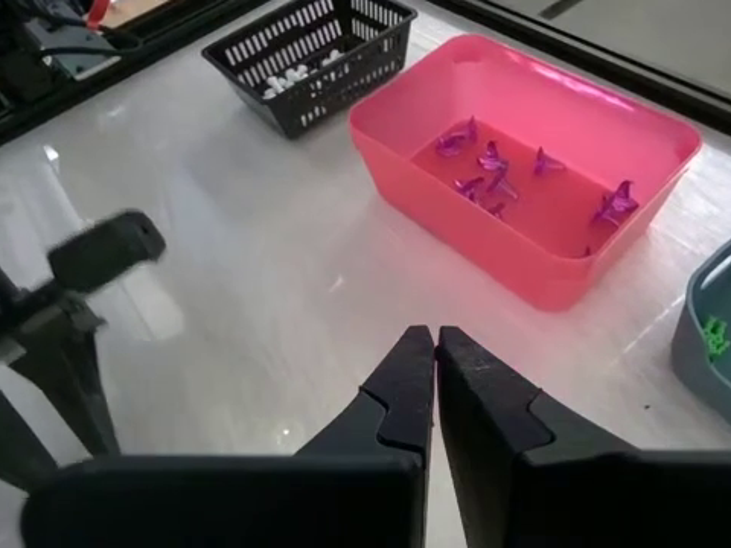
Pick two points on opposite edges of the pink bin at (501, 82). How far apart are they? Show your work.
Real size ≈ 13.5 cm
Edge pixels: (446, 242), (566, 73)
Size in the image = √((566 - 446)² + (242 - 73)²) = 207 px
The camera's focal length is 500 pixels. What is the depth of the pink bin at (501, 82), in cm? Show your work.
Distance = focal length · real size / size in the image = 500 · 13.5 / 207 = 32.6 cm
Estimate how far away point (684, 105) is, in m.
0.37
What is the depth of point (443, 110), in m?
0.38
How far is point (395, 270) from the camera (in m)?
0.33
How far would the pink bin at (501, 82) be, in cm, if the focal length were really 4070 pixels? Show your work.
Distance = focal length · real size / size in the image = 4070 · 13.5 / 207 = 265.4 cm
